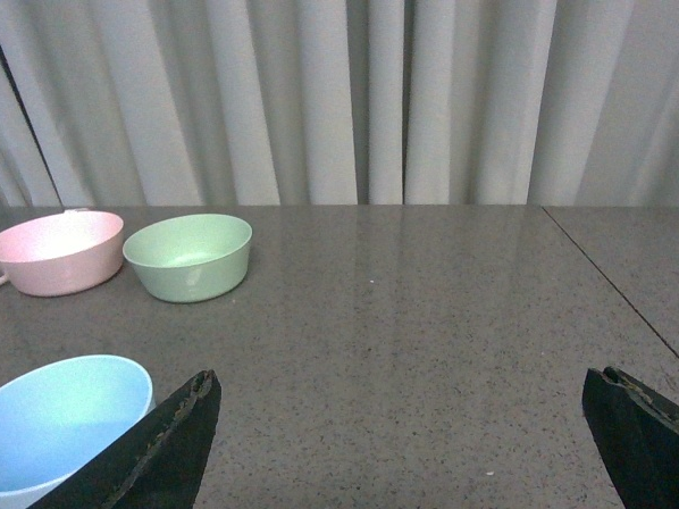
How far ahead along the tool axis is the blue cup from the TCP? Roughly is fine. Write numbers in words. Nine centimetres
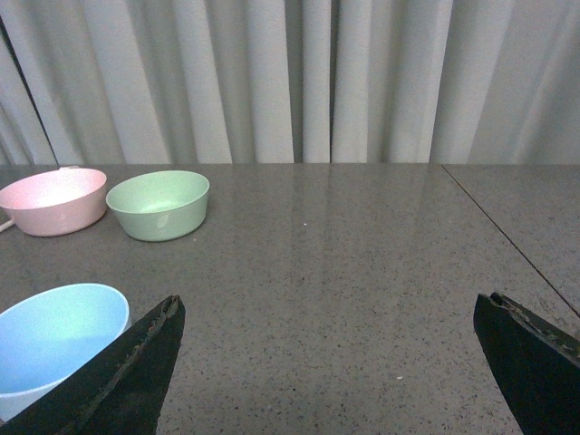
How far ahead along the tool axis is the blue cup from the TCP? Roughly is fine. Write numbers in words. Nine centimetres
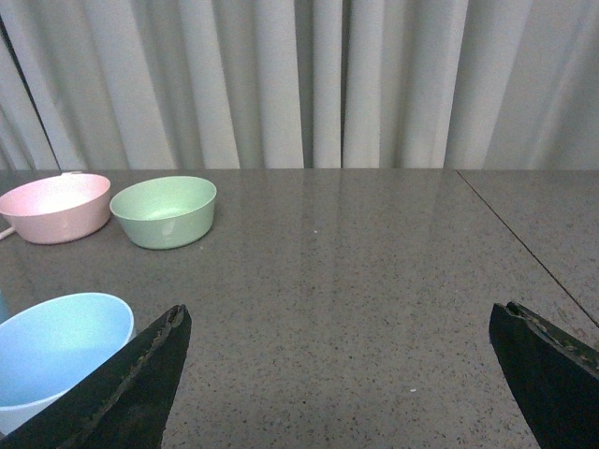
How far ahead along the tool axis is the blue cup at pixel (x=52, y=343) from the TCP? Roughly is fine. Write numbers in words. Nine centimetres
